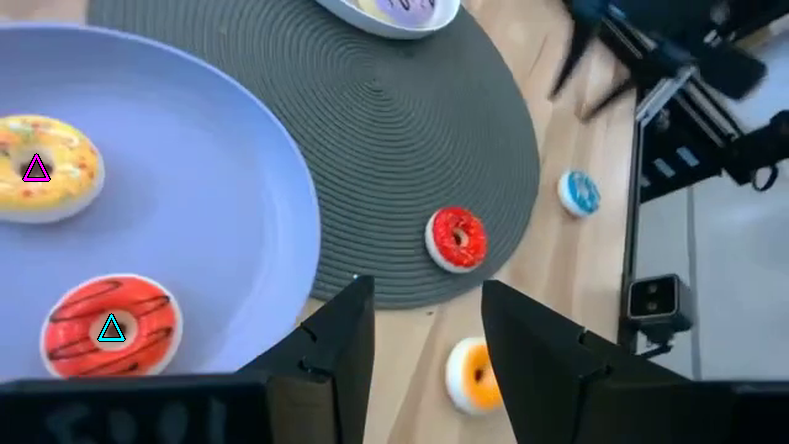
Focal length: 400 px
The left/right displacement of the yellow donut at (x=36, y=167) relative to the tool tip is 7.0 inches to the left.
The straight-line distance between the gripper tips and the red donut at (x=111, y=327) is 6.3 inches.
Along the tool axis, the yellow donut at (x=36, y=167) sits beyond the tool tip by 3.3 inches.
